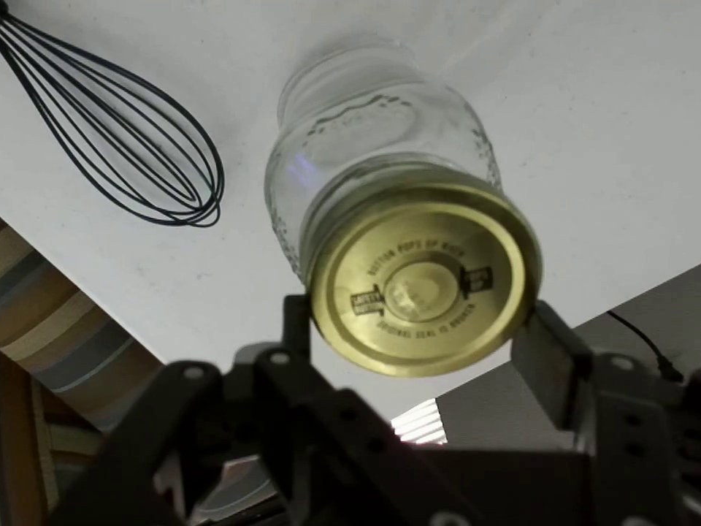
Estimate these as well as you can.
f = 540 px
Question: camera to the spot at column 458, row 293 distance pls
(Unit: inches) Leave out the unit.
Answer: 6.1

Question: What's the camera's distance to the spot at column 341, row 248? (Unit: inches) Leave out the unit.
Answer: 5.8

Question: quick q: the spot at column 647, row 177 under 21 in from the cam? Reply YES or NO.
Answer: YES

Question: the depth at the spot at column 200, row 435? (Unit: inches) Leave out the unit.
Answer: 4.1

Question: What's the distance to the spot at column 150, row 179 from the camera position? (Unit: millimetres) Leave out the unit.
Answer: 309

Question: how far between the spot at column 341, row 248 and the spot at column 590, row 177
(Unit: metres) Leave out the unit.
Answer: 0.254

